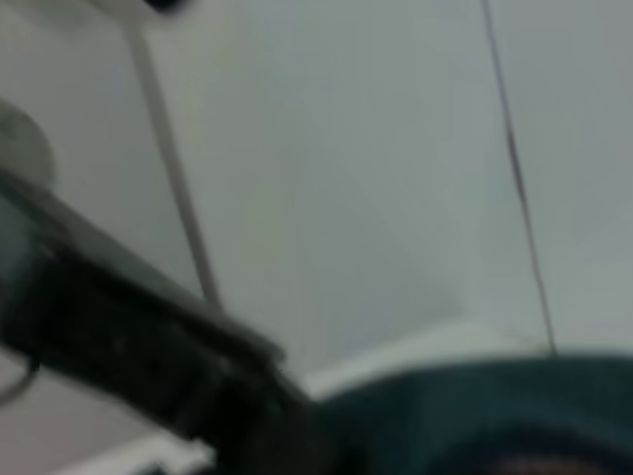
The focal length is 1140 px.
depth from camera for the spot at (181, 117)
In inches, please. A rough figure will do.
=> 45 inches
In the actual world, the spot at (181, 117) is how far from the spot at (345, 257)? In inches, please. A rough figure will do.
=> 14 inches
Tell me how far it is between the spot at (81, 428) and the spot at (234, 302). In inches, please. A rough figure will do.
=> 11 inches
